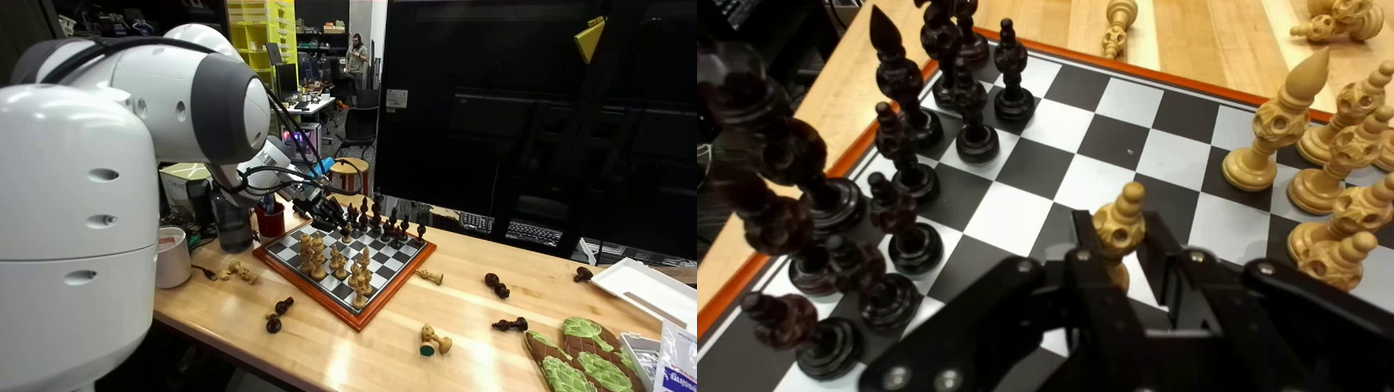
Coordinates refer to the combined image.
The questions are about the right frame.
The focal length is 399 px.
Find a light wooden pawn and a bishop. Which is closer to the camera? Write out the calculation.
Light wooden pawn: pixel (1119, 232), depth ≈ 15.6 cm
Bishop: pixel (1266, 130), depth ≈ 20.5 cm
Depths: 15.6 < 20.5
Closer: light wooden pawn
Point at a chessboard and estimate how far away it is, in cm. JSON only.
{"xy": [1034, 214], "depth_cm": 23.4}
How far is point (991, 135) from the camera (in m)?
0.25
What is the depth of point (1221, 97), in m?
0.29
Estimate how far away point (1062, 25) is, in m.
0.38
